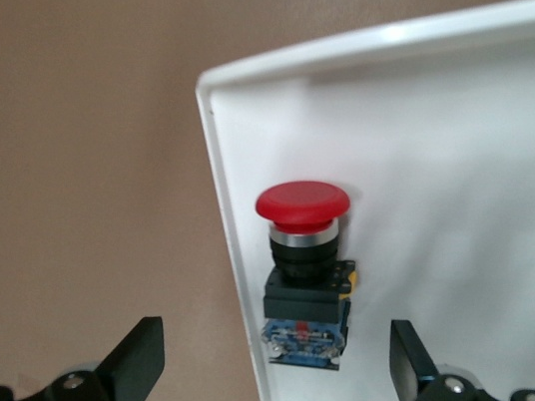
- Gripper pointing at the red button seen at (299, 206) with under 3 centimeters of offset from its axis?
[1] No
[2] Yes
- 1
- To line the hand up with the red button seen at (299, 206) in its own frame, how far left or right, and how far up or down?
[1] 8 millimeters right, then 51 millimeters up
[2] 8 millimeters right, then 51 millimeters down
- 1
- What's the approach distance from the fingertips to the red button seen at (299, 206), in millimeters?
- 12 millimeters
